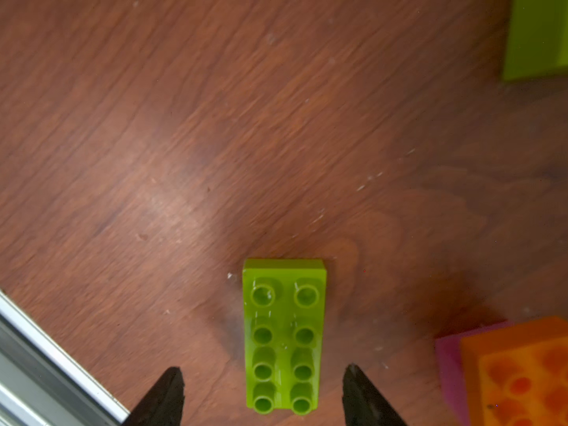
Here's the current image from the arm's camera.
- Which lateral direction should the end effector move to get clear of the orange lego brick at (528, 367)?
= left
- which way does the green toy block at (283, 284) need to move to get to the orange lego brick at (528, 367)? left or right?
= right
- If someone slid the green toy block at (283, 284) over to the orange lego brick at (528, 367), would it travel up or down in the frame?
= down
